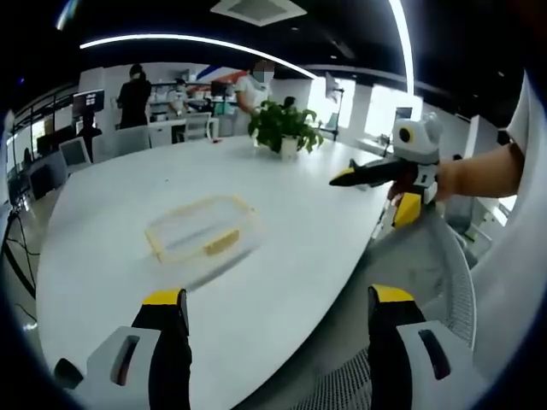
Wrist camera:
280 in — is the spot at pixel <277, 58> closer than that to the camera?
yes
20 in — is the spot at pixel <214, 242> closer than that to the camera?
yes
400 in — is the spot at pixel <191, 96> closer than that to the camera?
yes
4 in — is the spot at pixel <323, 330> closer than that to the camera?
no
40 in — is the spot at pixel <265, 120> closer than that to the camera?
yes
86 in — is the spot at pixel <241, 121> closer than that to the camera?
yes
